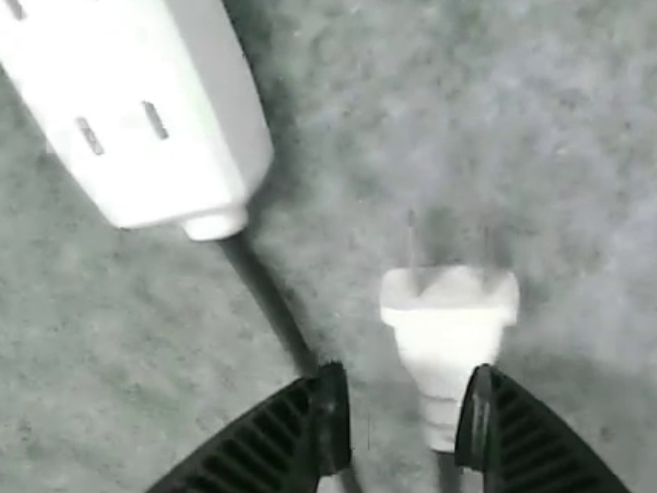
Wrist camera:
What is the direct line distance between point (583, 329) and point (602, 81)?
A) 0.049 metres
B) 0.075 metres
A)
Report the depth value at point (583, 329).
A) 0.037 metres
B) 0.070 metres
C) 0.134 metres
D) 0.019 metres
C)
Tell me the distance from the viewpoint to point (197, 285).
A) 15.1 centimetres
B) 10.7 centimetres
A)
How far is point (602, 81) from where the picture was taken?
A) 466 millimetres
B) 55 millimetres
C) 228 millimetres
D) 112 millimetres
D)
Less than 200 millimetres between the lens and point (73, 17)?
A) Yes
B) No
A)
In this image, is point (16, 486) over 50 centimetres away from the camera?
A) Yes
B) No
B)
